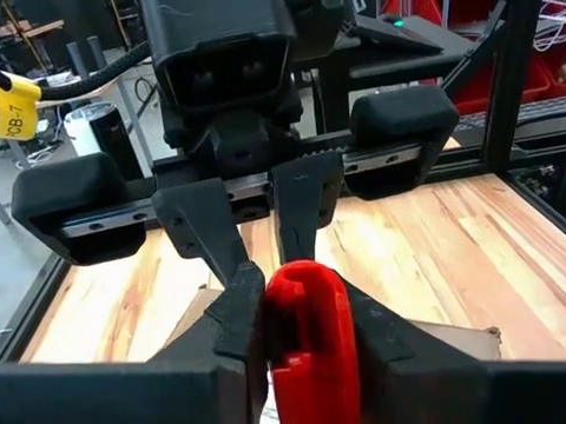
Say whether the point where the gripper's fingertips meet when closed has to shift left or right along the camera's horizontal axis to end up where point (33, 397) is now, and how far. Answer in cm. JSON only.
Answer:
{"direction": "left", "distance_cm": 2.5}

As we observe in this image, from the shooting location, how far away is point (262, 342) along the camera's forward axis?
82 millimetres

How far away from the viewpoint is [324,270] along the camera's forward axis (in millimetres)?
82

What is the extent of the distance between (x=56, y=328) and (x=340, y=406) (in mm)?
552

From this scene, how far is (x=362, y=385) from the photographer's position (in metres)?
0.070

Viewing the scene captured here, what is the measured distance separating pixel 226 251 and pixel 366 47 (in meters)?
1.028

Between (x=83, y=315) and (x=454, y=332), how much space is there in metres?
0.471

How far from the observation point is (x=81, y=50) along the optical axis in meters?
2.449

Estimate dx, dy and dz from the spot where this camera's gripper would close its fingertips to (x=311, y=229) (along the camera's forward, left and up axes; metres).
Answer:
(0.051, -0.010, 0.013)

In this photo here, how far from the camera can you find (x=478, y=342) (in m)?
0.266

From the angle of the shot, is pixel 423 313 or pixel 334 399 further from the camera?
pixel 423 313

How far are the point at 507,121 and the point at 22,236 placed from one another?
8.833 feet

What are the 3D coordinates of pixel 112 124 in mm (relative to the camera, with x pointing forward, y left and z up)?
(1105, 510, 263)

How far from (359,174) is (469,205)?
462mm

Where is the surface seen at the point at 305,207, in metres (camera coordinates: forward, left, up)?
(0.161, -0.009, 0.002)

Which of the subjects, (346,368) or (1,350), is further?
(1,350)

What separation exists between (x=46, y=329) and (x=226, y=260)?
0.484 m

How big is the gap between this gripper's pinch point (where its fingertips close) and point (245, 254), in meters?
0.049

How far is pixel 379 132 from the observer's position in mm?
170

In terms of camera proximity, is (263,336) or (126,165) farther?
(126,165)

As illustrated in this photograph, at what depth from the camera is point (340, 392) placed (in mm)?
72

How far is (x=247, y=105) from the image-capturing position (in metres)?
0.167

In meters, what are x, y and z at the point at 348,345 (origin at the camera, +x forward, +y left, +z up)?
(0.072, -0.012, -0.025)

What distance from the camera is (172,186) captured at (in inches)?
6.26

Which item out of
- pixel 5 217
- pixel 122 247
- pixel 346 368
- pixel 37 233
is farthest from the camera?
pixel 5 217

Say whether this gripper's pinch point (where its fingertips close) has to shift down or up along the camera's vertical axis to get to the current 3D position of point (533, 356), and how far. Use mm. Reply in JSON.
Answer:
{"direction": "down", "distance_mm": 122}

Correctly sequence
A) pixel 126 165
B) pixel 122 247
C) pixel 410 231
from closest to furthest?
pixel 122 247 → pixel 410 231 → pixel 126 165
